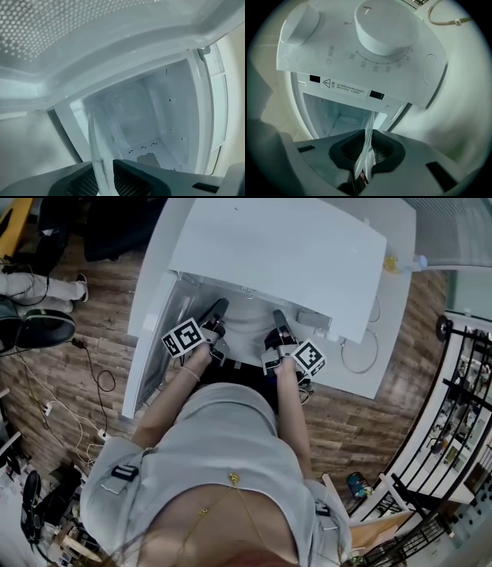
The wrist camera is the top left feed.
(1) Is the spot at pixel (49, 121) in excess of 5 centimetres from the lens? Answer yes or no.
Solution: yes
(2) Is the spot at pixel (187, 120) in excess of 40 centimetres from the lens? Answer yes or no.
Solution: no
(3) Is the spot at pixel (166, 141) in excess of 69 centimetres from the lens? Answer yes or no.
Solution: no
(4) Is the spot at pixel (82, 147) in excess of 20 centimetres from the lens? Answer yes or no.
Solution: no
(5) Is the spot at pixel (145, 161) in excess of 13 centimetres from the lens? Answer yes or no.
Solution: yes
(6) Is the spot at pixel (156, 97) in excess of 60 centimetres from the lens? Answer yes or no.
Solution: no
